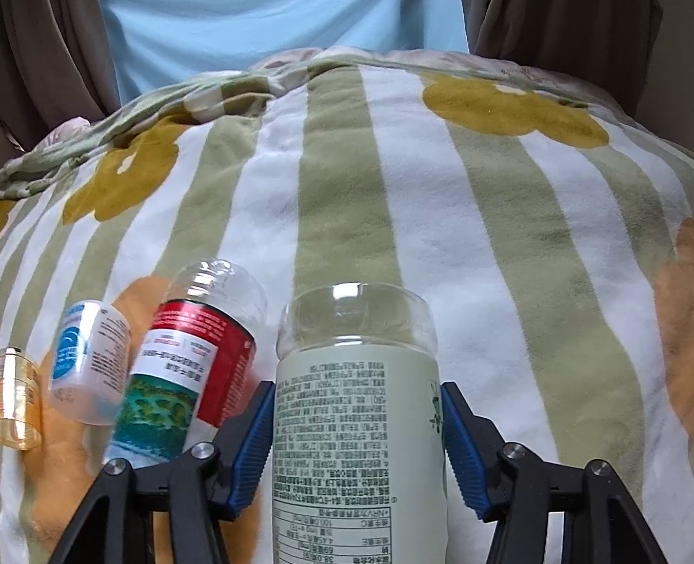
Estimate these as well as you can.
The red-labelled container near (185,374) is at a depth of 11.9 centimetres.
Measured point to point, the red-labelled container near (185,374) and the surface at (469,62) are 72.0 centimetres apart.
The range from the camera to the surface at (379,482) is 7.4 centimetres.
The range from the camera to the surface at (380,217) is 23.9 centimetres.
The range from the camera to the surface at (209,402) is 12.1 centimetres.
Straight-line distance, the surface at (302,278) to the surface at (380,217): 7.7 centimetres.
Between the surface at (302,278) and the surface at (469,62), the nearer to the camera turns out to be the surface at (302,278).
